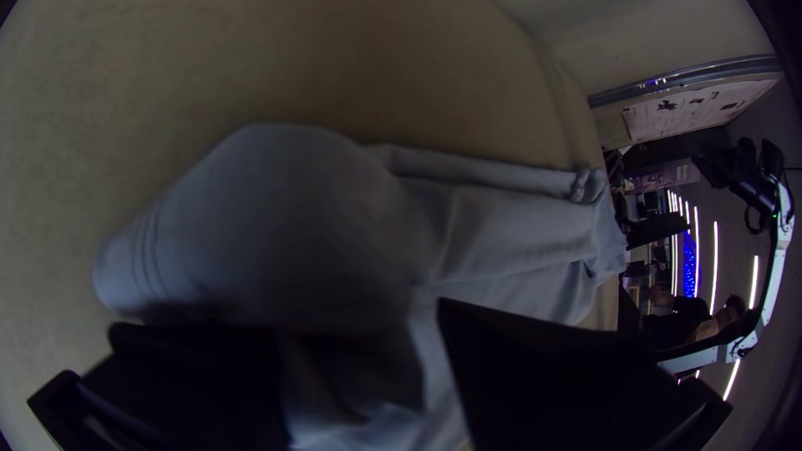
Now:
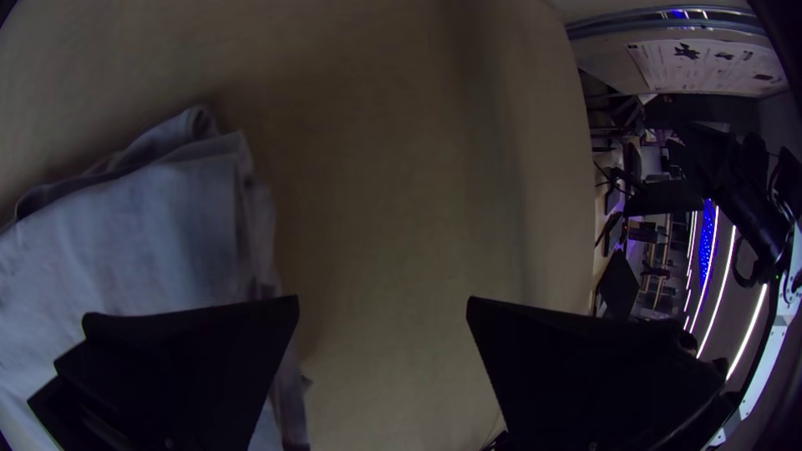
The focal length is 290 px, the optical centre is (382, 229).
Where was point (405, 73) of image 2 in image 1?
[558, 137]
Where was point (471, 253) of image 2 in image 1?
hidden
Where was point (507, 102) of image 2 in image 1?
[583, 159]
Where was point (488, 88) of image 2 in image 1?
[577, 149]
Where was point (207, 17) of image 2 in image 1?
[496, 66]
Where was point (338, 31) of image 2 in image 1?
[538, 104]
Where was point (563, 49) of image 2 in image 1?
[590, 119]
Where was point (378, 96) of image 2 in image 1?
[555, 149]
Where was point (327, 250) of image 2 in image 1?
hidden
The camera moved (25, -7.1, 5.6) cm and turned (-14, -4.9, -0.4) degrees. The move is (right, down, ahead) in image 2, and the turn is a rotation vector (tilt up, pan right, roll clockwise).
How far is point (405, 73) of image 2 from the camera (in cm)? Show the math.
In image 1: (558, 137)
Lens distortion: too large to triangulate
Depth by eye: about 21.2 cm
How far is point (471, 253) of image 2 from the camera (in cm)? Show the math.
In image 1: hidden, so can't triangulate
Depth by eye: about 27.6 cm
